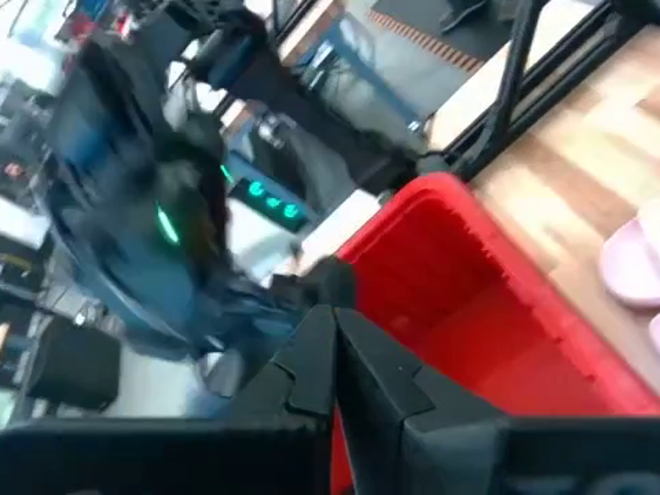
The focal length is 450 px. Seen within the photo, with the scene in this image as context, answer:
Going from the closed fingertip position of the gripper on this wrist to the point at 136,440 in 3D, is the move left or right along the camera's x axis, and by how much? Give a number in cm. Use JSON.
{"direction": "left", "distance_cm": 1.7}

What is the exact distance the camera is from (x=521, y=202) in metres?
0.612

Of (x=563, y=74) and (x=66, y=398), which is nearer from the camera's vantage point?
(x=563, y=74)

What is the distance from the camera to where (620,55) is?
0.607 metres

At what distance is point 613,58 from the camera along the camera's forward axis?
612mm

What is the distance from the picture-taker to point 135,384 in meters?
3.147

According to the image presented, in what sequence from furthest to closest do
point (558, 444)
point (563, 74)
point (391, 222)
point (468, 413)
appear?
point (563, 74) > point (391, 222) > point (468, 413) > point (558, 444)

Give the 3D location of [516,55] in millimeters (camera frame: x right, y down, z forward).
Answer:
(238, -247, 589)

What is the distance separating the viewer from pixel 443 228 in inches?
19.51

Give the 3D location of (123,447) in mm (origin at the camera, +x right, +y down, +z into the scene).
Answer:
(-16, 15, 33)

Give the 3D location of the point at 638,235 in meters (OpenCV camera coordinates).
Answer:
(0.313, -0.012, 0.473)

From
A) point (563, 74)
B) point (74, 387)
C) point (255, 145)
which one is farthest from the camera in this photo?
point (74, 387)

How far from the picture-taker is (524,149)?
649 millimetres

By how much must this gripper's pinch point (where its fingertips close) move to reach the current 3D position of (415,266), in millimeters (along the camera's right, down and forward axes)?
(96, 1, 414)

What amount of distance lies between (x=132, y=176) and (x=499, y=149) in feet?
1.841

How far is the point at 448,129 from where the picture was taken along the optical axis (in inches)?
29.59

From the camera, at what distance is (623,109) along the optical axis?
571mm

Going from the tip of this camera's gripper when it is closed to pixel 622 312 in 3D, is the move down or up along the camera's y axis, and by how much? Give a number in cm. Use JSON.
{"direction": "down", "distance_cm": 4.7}

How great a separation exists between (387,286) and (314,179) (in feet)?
5.732

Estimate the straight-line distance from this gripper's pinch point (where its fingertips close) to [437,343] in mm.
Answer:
523

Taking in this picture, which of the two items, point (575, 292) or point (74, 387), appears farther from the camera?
point (74, 387)

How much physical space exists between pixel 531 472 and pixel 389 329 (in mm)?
564

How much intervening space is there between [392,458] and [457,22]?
9.301 ft

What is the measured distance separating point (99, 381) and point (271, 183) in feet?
7.649

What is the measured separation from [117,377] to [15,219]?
207.9 cm

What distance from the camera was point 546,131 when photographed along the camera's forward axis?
63.5 centimetres

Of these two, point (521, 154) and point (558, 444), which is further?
point (521, 154)
